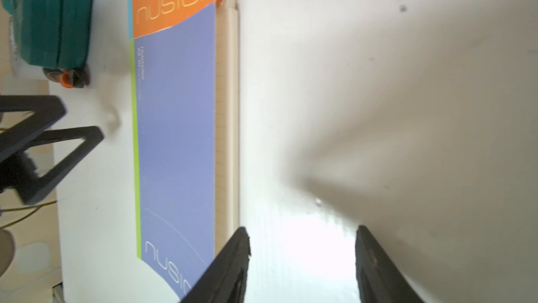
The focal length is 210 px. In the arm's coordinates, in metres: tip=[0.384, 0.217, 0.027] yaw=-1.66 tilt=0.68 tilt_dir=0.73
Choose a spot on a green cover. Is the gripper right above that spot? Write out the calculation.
Green cover: pixel (56, 3)
Going straight down, the gripper lands at: (314, 223)
Offset right in the picture: about -0.327 m
Offset up in the picture: about 0.181 m
Picture right, in the arm's axes = (cos(yaw), sin(yaw)) = (cos(-1.66), sin(-1.66)) = (-0.089, -0.996)
Picture up, in the arm's axes = (-sin(yaw), cos(yaw)) = (0.996, -0.089)
Move = offset right * picture right + offset up * picture up = -0.327 * (-0.089, -0.996) + 0.181 * (0.996, -0.089) = (0.209, 0.310) m
Goal = tip + move = (0.384, 0.217) + (0.209, 0.310) = (0.593, 0.527) m
Length of the move = sqrt(0.209^2 + 0.310^2) = 0.374 m
Lined up (within 0.02 m)? 0.374 >= 0.02, so no
